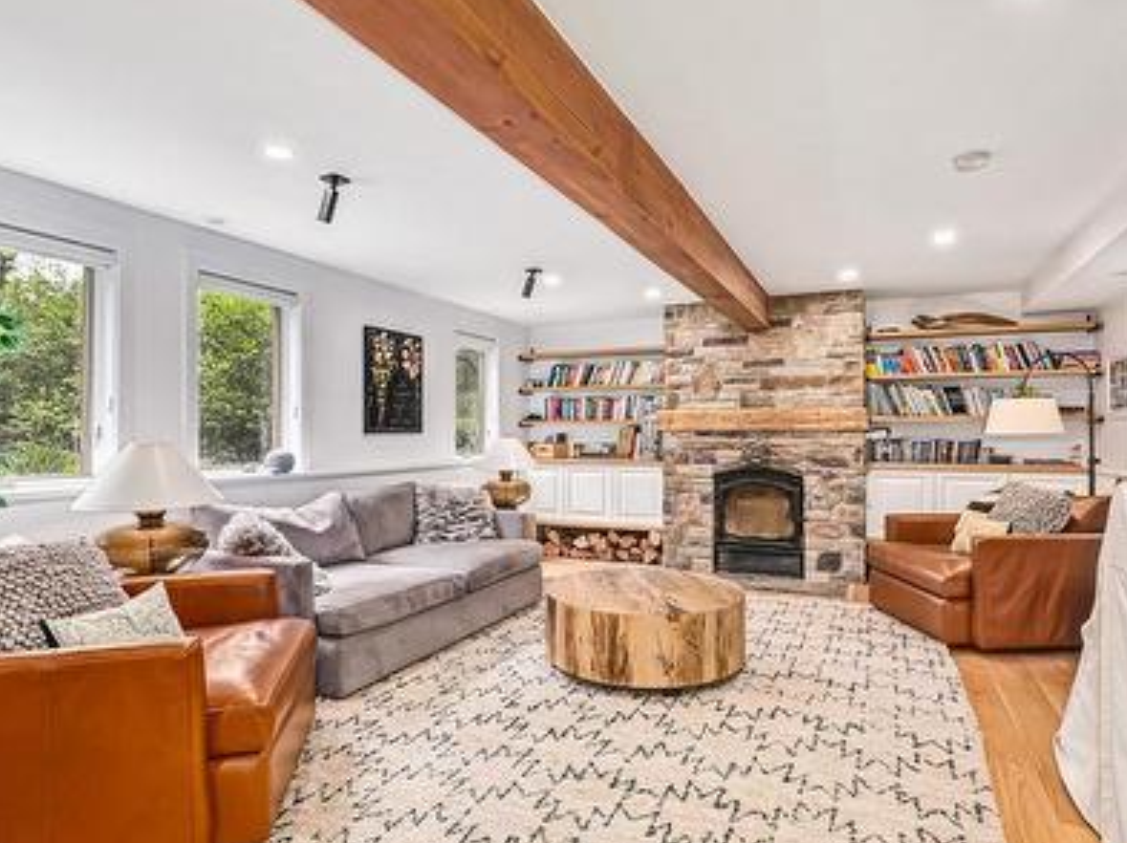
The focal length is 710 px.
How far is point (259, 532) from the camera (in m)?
3.107
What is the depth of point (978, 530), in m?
4.191
